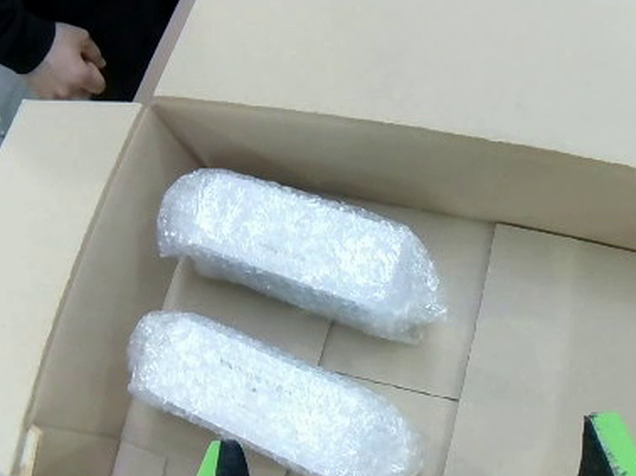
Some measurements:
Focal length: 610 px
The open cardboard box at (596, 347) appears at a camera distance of 0.356 meters.
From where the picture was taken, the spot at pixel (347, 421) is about 0.297 meters away.
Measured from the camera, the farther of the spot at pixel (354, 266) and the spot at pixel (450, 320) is the spot at pixel (450, 320).
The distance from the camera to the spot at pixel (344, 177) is 0.404 meters.
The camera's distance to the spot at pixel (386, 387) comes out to 0.377 meters.
